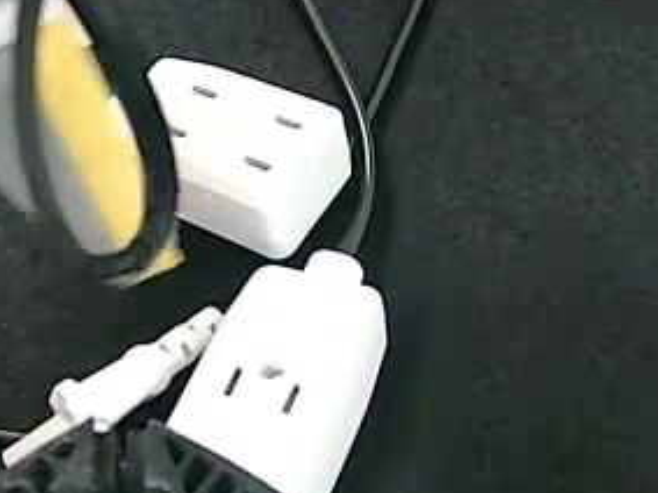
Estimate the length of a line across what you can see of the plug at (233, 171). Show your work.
Real span ≈ 3.4 cm
Edge pixels: (214, 231), (264, 81)
Span in pixels = √((264 - 214)² + (231 - 81)²) = 158 px
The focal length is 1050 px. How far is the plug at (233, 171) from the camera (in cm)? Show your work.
Depth = focal length · real span / span in pixels = 1050 · 3.4 / 158 = 22.6 cm
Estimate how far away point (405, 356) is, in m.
0.21
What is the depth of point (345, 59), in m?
0.25
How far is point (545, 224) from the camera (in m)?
0.22
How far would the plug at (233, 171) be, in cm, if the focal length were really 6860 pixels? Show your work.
Depth = focal length · real span / span in pixels = 6860 · 3.4 / 158 = 147.6 cm
